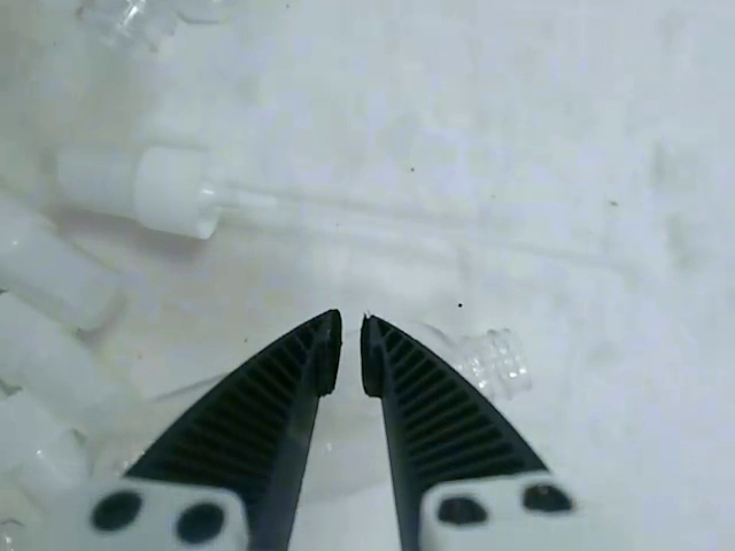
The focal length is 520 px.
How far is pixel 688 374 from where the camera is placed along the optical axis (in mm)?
173

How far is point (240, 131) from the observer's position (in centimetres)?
15.8

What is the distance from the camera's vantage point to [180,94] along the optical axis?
0.512ft

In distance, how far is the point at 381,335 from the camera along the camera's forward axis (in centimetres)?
12.8

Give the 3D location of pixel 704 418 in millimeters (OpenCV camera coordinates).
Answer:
(110, 48, 175)

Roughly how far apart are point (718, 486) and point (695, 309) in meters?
0.062

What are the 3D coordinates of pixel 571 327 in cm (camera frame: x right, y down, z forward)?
(6.4, 1.7, 17.0)

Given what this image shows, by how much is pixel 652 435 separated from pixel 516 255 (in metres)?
0.078

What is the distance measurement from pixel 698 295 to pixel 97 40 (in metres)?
0.204

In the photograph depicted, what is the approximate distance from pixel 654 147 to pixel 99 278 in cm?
17.8

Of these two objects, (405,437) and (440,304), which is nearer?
(405,437)

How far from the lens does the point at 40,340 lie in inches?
6.34

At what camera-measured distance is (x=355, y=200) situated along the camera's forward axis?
163mm

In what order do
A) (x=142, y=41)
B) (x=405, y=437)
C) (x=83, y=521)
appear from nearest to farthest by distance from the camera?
(x=83, y=521)
(x=405, y=437)
(x=142, y=41)

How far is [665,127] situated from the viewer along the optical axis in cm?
16.6

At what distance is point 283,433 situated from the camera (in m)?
0.096

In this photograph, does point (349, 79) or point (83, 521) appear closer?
point (83, 521)

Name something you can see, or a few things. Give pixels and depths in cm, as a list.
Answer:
- uncapped bottle (500,359): 16.7 cm
